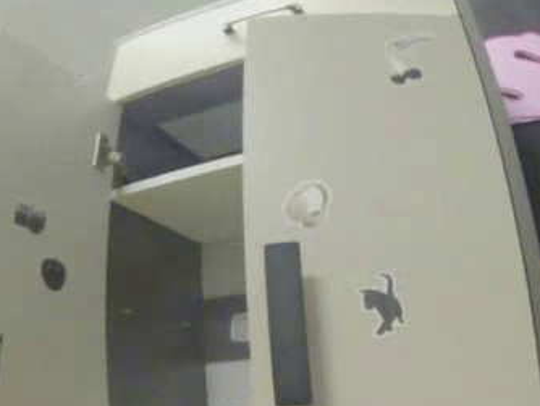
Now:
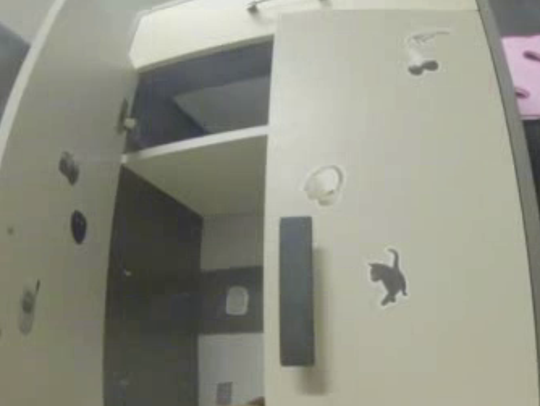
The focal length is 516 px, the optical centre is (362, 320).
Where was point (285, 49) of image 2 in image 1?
[256, 69]
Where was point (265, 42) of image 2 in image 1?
[239, 65]
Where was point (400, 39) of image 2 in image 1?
[380, 48]
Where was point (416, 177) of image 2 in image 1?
[403, 199]
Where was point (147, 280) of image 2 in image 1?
[147, 313]
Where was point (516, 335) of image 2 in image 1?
[519, 359]
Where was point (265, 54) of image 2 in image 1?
[239, 76]
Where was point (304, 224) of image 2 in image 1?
[291, 249]
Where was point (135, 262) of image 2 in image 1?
[132, 297]
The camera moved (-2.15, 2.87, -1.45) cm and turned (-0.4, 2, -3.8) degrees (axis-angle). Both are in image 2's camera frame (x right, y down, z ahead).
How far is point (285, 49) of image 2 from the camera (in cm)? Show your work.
Match in image 1: (256, 69)
Lens distortion: too large to triangulate
Estimated depth ≈ 49.7 cm
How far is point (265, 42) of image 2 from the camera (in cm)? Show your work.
Match in image 1: (239, 65)
Lens distortion: too large to triangulate
Estimated depth ≈ 60.9 cm
